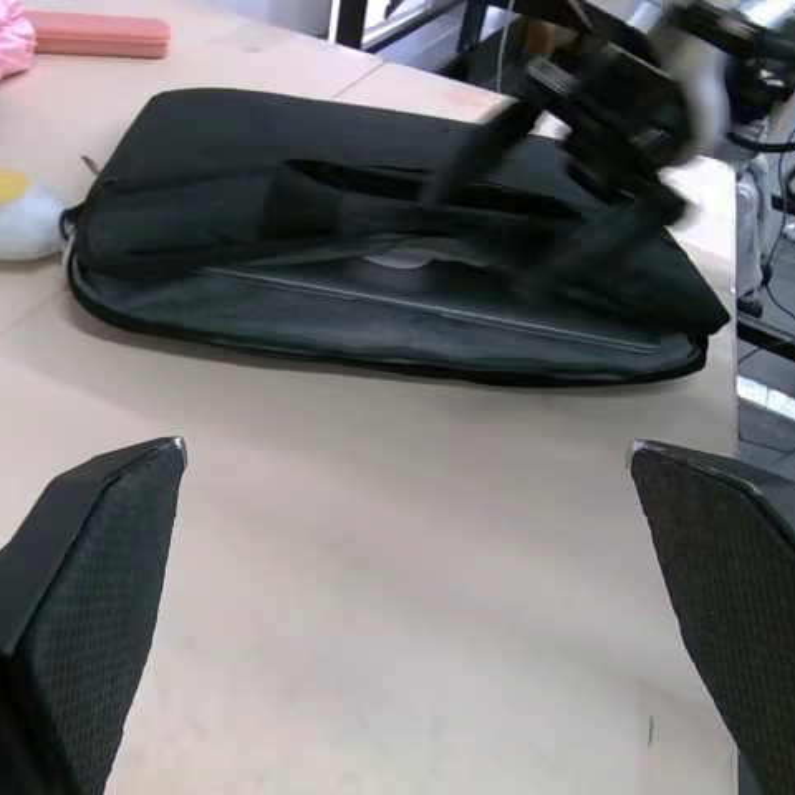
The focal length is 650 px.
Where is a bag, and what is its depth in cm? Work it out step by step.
Position in the image: (234, 219)
Edges: (88, 198), (709, 287)
Size in the image = sqrt((709 - 88)^2 + (287 - 198)^2) = 627 px
Real size: about 36.8 cm
Distance = focal length * real size / size in the image = 650 * 36.8 / 627 = 38.1 cm
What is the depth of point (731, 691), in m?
0.075
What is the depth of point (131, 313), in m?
0.352
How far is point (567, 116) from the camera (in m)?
0.324
